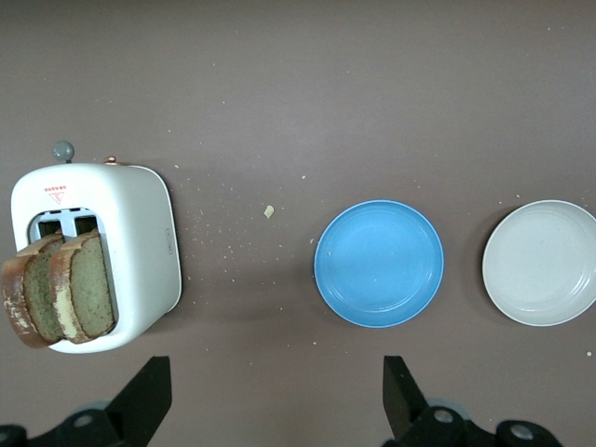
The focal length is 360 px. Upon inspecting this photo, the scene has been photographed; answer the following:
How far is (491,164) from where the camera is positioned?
55.3 cm

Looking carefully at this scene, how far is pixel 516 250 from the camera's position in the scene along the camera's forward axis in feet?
1.823

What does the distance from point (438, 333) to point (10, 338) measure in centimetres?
69.3

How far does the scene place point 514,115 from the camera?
0.546 metres

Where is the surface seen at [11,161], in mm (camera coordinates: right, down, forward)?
(-446, -101, 551)

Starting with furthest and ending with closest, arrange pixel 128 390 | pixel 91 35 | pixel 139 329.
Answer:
pixel 91 35 → pixel 139 329 → pixel 128 390

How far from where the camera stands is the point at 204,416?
598 millimetres

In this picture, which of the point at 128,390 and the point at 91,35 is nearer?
the point at 128,390

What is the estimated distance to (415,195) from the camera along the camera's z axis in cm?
55.9

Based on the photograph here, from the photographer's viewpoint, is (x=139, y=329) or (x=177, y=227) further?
(x=177, y=227)

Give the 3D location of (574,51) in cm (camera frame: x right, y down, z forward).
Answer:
(40.8, -26.3, 53.6)

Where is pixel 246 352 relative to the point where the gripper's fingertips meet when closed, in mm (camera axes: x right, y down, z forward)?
(-78, 141, 421)

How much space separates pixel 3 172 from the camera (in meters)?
0.553

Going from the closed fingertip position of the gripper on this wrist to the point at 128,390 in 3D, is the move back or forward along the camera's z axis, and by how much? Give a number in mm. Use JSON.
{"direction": "back", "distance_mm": 45}

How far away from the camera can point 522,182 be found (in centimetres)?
55.6

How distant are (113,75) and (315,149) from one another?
1.061 ft

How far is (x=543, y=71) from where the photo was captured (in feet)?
1.767

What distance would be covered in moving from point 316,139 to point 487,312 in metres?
0.389

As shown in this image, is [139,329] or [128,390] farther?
[139,329]

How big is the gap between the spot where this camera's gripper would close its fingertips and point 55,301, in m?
0.283

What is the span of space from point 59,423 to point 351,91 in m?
0.717

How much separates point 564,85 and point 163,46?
607 millimetres

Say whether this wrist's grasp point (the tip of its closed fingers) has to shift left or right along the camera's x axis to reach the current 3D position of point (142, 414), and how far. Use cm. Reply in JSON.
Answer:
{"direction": "left", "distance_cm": 4.4}

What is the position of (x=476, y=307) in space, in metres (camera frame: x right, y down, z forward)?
(0.282, 0.129, 0.577)

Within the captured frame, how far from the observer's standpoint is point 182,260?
56.9cm

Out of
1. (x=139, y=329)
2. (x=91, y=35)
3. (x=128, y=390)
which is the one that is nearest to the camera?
(x=128, y=390)

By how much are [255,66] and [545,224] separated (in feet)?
1.655
